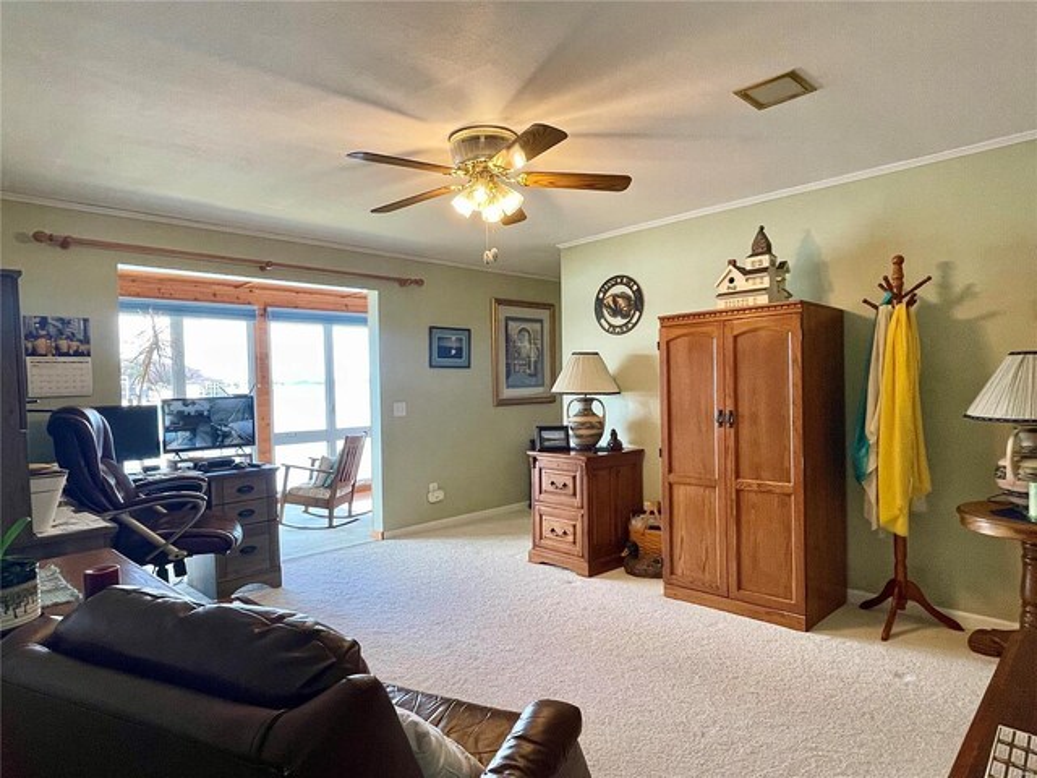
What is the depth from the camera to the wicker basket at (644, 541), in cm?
402.3
